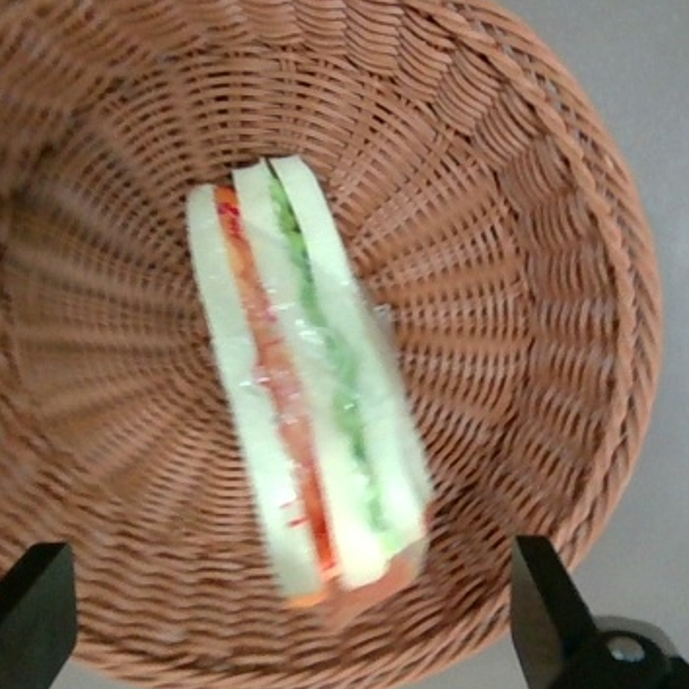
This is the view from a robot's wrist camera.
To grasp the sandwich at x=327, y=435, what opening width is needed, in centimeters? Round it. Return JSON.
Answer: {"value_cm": 5}
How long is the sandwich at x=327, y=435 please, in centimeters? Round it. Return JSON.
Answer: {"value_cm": 15}
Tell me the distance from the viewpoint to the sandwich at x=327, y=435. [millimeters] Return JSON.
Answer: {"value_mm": 223}
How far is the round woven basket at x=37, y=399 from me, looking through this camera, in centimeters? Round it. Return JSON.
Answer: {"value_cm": 32}
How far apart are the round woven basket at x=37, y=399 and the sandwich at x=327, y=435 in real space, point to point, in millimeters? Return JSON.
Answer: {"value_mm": 163}
